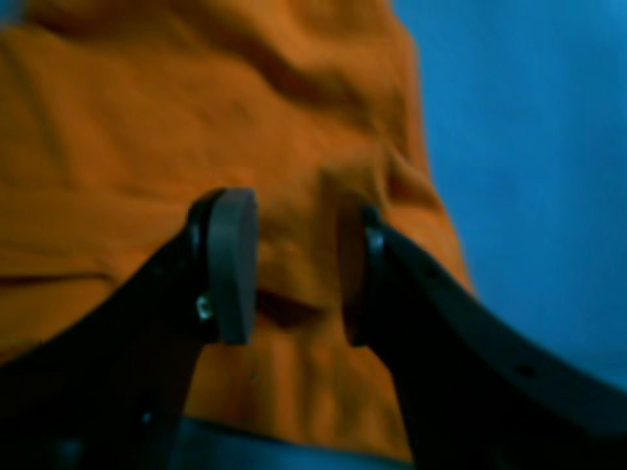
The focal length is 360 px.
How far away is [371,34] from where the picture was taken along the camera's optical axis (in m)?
0.19

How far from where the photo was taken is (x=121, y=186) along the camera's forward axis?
0.626 ft

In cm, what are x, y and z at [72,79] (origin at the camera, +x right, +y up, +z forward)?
(-14.1, 9.0, 20.0)

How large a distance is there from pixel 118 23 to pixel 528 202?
0.24 meters

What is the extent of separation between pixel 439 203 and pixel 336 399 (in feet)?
0.34

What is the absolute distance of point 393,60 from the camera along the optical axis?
18.4cm

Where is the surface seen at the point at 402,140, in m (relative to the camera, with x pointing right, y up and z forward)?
(0.044, 0.047, 0.181)

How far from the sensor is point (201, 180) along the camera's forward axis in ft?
0.63

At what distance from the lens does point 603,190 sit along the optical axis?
172 mm

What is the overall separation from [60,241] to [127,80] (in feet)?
0.32

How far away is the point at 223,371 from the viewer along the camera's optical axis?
175 millimetres

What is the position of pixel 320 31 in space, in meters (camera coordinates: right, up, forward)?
(0.003, 0.109, 0.192)

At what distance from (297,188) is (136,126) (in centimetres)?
9.9

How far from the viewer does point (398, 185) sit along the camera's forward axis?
0.18 metres

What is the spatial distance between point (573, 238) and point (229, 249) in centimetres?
16.4

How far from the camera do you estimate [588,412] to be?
46mm

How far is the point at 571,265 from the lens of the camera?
169 millimetres

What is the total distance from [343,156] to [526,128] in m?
0.09
